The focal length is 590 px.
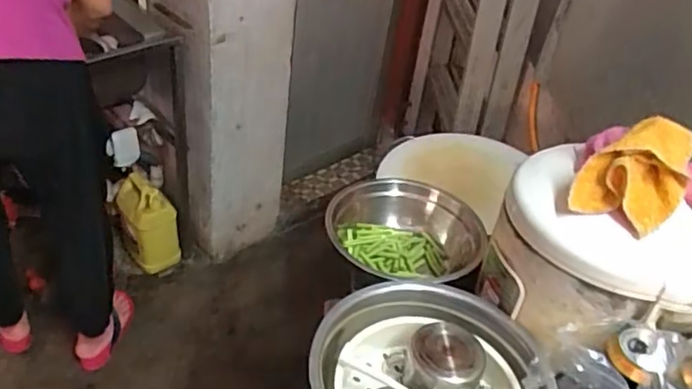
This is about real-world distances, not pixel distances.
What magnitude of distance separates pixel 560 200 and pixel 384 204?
34.7cm

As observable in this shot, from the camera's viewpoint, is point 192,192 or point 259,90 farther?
point 192,192

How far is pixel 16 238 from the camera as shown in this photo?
1651mm

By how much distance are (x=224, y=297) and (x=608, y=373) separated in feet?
4.798

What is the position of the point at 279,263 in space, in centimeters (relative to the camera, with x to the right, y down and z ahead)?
(-23.3, 24.1, 206.6)

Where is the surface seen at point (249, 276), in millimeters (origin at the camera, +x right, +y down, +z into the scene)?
(-333, 281, 2016)

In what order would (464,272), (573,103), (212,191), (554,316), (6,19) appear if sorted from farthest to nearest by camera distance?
(212,191)
(573,103)
(6,19)
(464,272)
(554,316)

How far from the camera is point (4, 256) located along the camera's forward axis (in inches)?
62.81

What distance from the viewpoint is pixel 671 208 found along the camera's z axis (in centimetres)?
64.0

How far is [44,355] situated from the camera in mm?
1648

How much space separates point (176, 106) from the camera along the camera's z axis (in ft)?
5.699

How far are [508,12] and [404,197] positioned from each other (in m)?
0.889

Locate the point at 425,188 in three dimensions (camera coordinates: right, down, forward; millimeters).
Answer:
(125, -9, 956)

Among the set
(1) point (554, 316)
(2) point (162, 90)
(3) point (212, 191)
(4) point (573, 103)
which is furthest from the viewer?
(3) point (212, 191)

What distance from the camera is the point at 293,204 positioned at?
2168 millimetres

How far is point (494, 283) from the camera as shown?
2.483 ft

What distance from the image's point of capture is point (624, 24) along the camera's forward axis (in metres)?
1.392

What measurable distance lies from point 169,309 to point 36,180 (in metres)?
0.600

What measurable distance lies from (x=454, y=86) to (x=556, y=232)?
1.539 metres

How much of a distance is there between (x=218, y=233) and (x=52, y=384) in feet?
2.278

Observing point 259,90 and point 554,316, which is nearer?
point 554,316

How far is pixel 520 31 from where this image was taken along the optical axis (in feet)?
5.414
